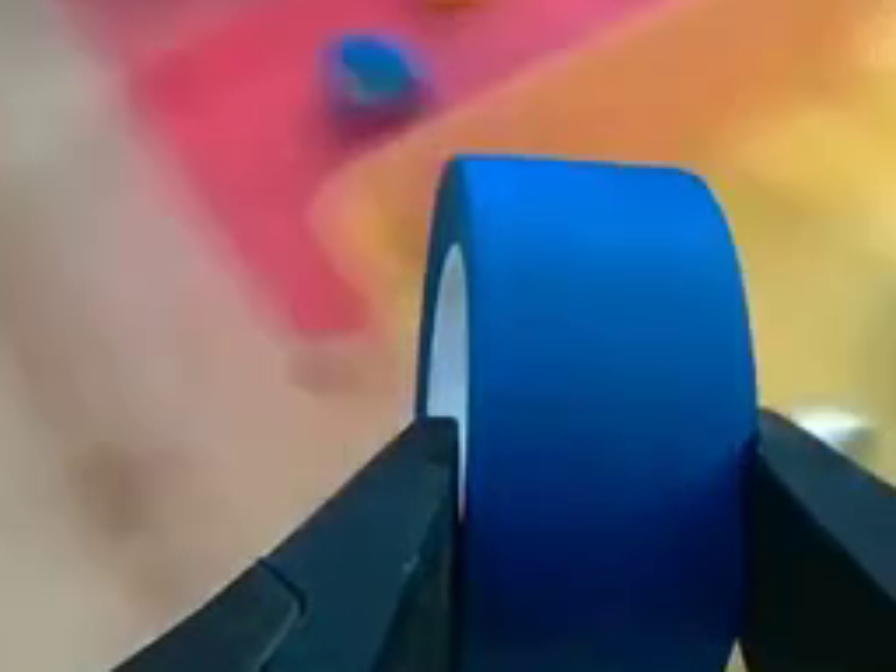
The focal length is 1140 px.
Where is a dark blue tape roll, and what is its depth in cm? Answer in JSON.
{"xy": [586, 341], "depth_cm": 9.9}
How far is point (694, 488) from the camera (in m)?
0.097
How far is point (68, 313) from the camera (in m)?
0.371
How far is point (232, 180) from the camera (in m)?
0.397
